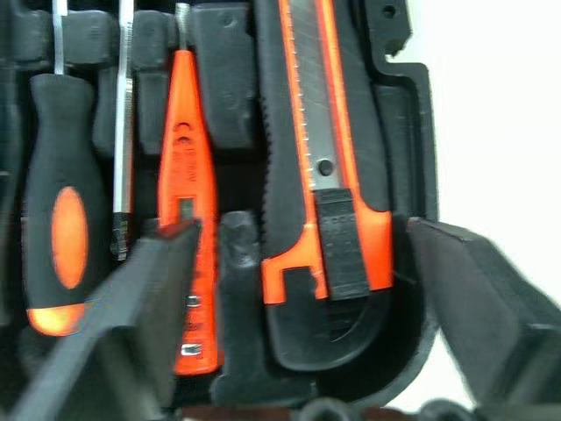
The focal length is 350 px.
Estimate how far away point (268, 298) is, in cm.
10.0
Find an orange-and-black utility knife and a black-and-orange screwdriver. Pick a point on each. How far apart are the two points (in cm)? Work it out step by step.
Orange-and-black utility knife: at (319, 176), depth ≈ 10.4 cm
Black-and-orange screwdriver: at (58, 219), depth ≈ 10.5 cm
Difference across the image ≈ 8.0 cm
Depth difference = 10.5 − 10.4 = 0.1 cm
Total distance = √(difference across the image² + depth difference²) = √(8.0² + 0.1²) = 8.0 cm
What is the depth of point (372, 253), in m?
0.102
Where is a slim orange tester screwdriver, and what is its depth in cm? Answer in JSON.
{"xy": [181, 216], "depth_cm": 11.0}
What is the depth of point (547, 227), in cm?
13.2
